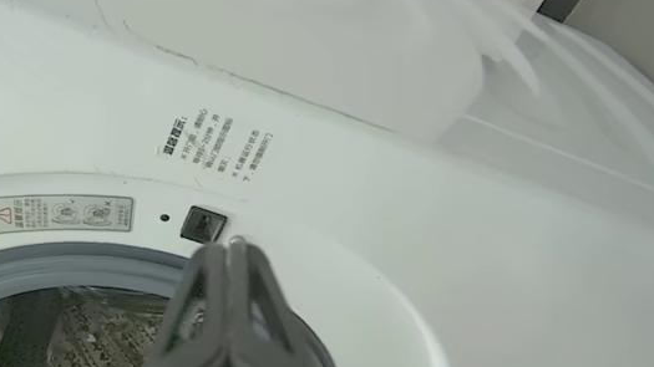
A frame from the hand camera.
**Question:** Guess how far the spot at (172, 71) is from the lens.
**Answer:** About 27.3 centimetres.

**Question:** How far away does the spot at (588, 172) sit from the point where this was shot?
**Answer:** About 39.5 centimetres.

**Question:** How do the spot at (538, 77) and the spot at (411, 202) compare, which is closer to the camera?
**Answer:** The spot at (411, 202).

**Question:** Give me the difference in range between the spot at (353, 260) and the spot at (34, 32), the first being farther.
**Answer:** About 10.0 centimetres.

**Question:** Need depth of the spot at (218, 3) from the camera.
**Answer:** About 34.8 centimetres.

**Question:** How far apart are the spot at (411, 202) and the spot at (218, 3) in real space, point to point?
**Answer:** About 15.3 centimetres.

